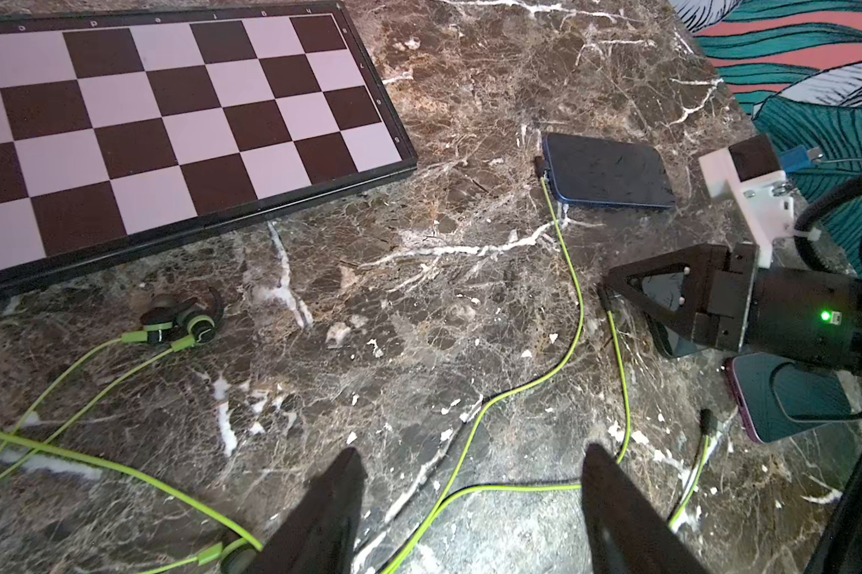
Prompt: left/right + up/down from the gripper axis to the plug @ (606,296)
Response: 12.0 cm to the right and 9.7 cm down

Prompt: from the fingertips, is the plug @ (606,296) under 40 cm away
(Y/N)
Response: Y

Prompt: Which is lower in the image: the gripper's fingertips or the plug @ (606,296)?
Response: the gripper's fingertips

